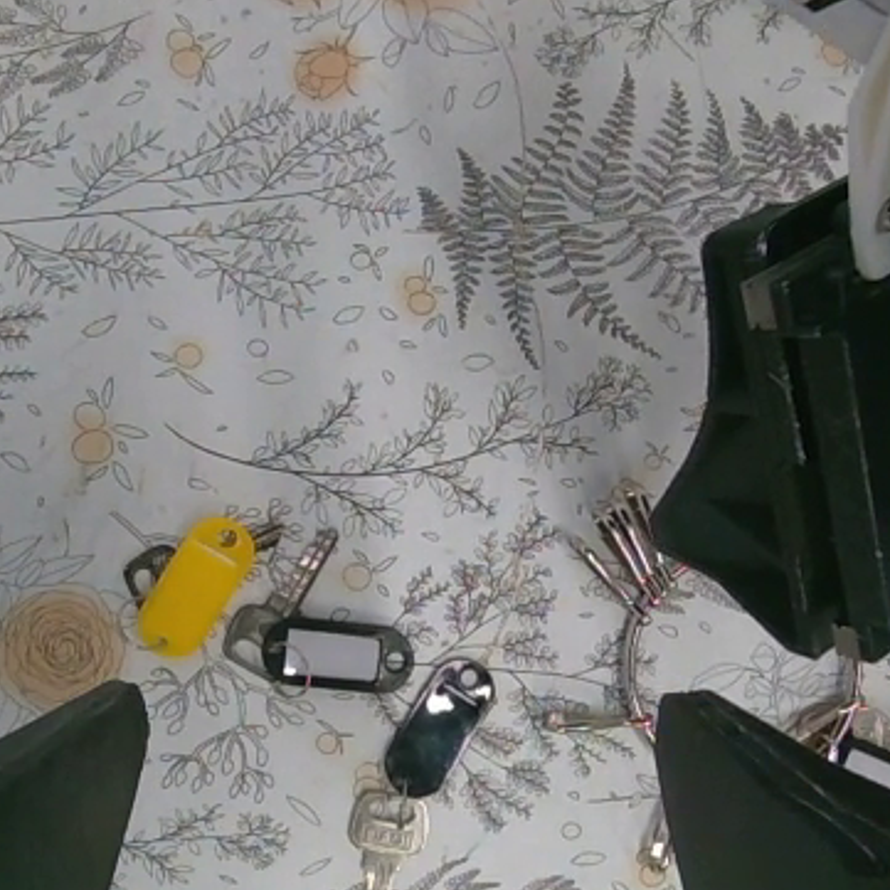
Compared with the jaws, the yellow-tagged key is off to the left.
The forward offset of the yellow-tagged key from the gripper's fingertips along the gripper's axis is 0.120 m.
